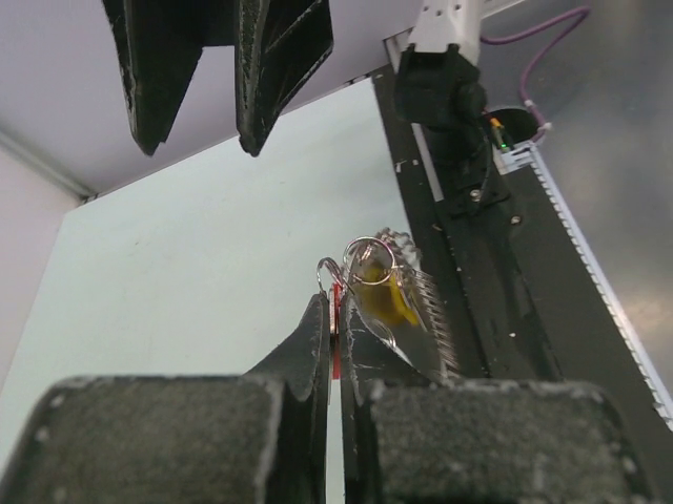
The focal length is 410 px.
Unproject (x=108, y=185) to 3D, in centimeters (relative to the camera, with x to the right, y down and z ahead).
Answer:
(-53.4, -16.2, 94.2)

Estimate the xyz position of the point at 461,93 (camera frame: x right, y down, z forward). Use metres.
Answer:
(0.121, -0.162, 0.410)

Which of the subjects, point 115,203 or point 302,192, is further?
point 115,203

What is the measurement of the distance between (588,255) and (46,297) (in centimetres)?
86.4

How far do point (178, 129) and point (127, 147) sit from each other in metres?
0.13

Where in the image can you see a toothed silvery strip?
[430,316]

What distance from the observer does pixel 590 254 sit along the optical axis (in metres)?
0.40

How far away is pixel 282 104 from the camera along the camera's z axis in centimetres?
18.2

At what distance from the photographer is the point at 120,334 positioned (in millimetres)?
623

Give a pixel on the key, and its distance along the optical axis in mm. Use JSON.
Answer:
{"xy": [334, 318], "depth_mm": 121}

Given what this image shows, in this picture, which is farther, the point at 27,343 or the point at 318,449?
the point at 27,343

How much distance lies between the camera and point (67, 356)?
2.121ft

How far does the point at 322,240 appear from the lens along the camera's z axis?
21.82 inches

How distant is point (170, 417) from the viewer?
0.03m

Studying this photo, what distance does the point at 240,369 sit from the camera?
0.50 metres

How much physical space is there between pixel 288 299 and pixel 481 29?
51.7cm

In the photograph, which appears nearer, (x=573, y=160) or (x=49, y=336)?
(x=573, y=160)

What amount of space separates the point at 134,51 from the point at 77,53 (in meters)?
0.70

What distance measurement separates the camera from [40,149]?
0.84 meters
